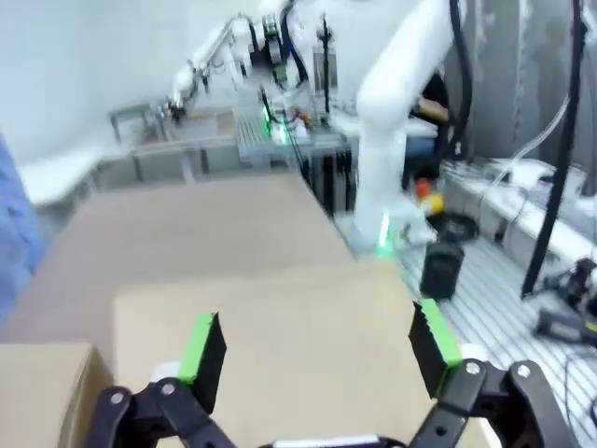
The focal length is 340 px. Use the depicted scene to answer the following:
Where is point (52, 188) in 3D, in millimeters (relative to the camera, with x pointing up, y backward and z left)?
(149, -1001, 897)

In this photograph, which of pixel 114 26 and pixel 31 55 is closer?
pixel 31 55

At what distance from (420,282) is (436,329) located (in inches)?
23.95

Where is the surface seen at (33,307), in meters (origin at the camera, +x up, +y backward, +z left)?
(-0.126, -0.412, 0.424)

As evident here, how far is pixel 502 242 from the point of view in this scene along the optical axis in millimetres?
807

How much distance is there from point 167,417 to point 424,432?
68 millimetres

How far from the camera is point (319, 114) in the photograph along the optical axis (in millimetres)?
2329

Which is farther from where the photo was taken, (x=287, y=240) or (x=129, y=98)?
(x=129, y=98)

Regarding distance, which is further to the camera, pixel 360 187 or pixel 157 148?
pixel 157 148

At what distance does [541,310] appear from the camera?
1.744 ft

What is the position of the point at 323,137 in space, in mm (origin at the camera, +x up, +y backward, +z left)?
(533, -1924, -144)

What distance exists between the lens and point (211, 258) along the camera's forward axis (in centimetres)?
54.5

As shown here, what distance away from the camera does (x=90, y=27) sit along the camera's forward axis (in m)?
2.348

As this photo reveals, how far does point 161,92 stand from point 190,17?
2.476 ft

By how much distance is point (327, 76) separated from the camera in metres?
2.140

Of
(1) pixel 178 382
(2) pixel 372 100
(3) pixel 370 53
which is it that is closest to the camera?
(1) pixel 178 382

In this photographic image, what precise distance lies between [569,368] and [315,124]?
6.586 feet

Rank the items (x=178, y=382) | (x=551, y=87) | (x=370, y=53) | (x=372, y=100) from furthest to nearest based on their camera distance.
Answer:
(x=370, y=53), (x=551, y=87), (x=372, y=100), (x=178, y=382)

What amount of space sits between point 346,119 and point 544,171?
1338 mm

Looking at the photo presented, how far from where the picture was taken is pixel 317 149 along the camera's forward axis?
5.953 feet

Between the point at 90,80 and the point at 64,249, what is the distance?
293.6 cm

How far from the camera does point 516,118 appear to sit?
2.376 metres

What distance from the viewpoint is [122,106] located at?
2784mm
